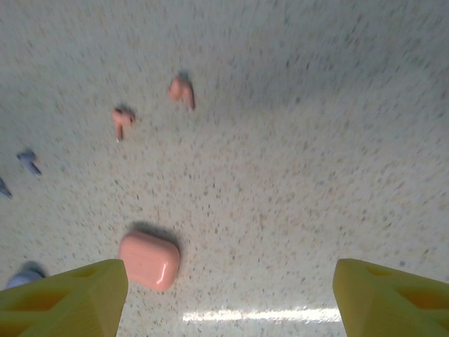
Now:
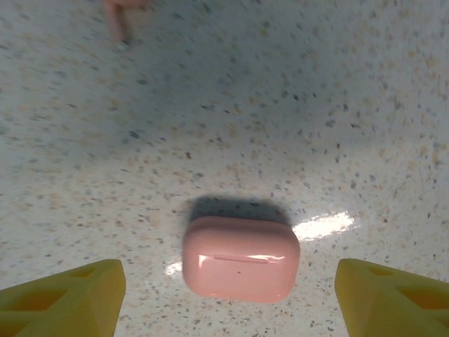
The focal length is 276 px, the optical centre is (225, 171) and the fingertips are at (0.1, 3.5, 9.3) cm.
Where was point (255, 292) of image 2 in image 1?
[146, 278]
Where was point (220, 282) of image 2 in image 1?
[131, 268]
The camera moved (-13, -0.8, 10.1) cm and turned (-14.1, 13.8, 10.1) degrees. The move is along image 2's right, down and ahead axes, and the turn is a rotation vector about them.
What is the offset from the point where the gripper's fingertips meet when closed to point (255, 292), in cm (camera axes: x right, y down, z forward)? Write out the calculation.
Match in image 1: (146, 278)
Lens distortion: small
Corrected for the turn = (146, 278) rotated by (14.1, -13.8, -10.1) degrees = (92, 230)
Shift in x = 92 - 255 = -163 px
Pixels from centre = 92 - 225 = -133 px
Depth = (focal length × move right - pixels from centre × move ahead) / shift = (276 × (-13) - (-133) × 10.1) / (-163) = (-3588 - (-1343.3)) / (-163) = -2244.7 / (-163) = 13.8 cm
Right of the camera = (x - centre x) × depth / focal length = (255 - 225) × 13.8 / 276 = 1.5 cm
Down from the camera = (y - centre y) × depth / focal length = (292 - 171) × 13.8 / 276 = 6.1 cm
Offset = (right, down, depth) - fingertips = (1.5, 6.1, 13.8) - (0.1, 3.5, 9.3) = (1.4, 2.6, 4.5) cm
Between the fingers? no
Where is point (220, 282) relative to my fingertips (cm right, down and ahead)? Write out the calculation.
Match in image 1: (131, 268)
Lens distortion: small
Corrected for the turn = (131, 268) rotated by (14.1, -13.8, -10.1) degrees = (72, 224)
Shift in x = 72 - 220 = -148 px
Pixels from centre = 72 - 225 = -153 px
Depth = (focal length × move right - pixels from centre × move ahead) / shift = (276 × (-13) - (-153) × 10.1) / (-148) = (-3588 - (-1545.3)) / (-148) = -2042.7 / (-148) = 13.8 cm
Right of the camera = (x - centre x) × depth / focal length = (220 - 225) × 13.8 / 276 = -0.2 cm
Down from the camera = (y - centre y) × depth / focal length = (282 - 171) × 13.8 / 276 = 5.6 cm
Offset = (right, down, depth) - fingertips = (-0.2, 5.6, 13.8) - (0.1, 3.5, 9.3) = (-0.3, 2.1, 4.5) cm
Between the fingers? no
